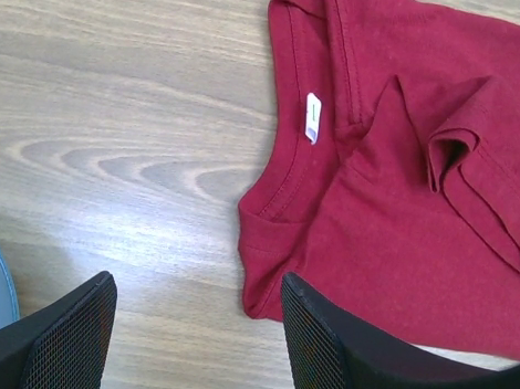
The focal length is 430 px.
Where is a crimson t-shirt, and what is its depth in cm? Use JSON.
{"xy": [422, 209], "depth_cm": 28.1}
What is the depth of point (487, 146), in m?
0.282
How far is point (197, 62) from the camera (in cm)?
29.1
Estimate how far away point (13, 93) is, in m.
0.278
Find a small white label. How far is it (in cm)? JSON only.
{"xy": [313, 102], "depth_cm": 27.8}
